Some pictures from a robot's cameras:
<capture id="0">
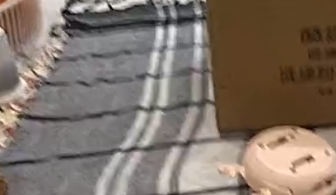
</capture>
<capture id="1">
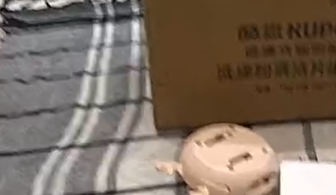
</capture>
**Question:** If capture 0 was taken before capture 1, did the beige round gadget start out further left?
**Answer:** no

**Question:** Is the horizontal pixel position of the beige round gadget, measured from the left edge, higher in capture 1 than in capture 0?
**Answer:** no

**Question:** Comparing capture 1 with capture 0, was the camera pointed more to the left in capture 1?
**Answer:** no

